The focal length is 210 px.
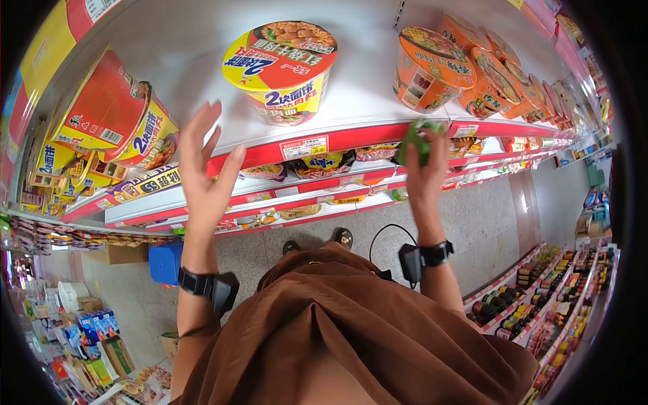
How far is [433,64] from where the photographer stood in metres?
0.20

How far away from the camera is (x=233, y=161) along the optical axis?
0.22 metres

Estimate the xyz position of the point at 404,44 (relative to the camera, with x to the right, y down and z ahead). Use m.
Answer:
(0.131, -0.211, 0.206)

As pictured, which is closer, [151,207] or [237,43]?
[237,43]

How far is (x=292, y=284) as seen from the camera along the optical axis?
15.6cm

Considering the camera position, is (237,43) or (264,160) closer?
(237,43)

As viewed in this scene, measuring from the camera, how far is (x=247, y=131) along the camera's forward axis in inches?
11.72

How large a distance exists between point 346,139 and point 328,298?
9.46 inches

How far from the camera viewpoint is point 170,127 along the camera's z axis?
26.5cm

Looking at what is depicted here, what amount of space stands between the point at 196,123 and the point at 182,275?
207mm

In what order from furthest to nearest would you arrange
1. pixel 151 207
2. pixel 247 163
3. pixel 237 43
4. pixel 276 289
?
pixel 151 207, pixel 247 163, pixel 237 43, pixel 276 289

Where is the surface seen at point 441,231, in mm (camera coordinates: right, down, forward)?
(219, 57, 291)

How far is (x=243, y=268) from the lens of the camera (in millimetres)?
1245

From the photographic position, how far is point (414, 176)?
291 mm

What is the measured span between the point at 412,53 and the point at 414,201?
0.734 feet

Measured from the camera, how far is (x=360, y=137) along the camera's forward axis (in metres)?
0.31

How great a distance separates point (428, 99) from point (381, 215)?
1124 mm

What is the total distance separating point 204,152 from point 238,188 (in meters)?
0.33

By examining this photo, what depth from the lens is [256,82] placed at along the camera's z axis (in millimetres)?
192

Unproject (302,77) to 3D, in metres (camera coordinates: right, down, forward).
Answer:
(-0.007, -0.124, 0.191)

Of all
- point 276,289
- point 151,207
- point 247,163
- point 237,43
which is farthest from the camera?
point 151,207

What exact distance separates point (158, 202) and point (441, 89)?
2.963ft
